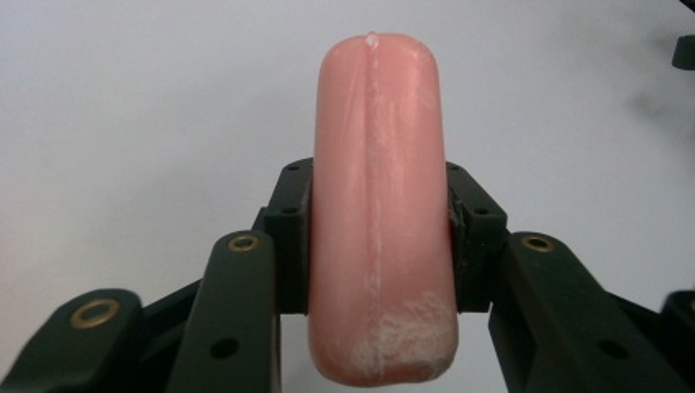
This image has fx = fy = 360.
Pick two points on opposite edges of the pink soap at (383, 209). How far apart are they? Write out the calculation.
Physical size ≈ 3.3 cm
Opposite edges: (312, 209), (446, 209)
Size in pixels = 446 − 312 = 134 px
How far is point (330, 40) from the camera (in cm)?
24.9
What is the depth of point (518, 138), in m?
0.245
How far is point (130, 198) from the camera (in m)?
0.183
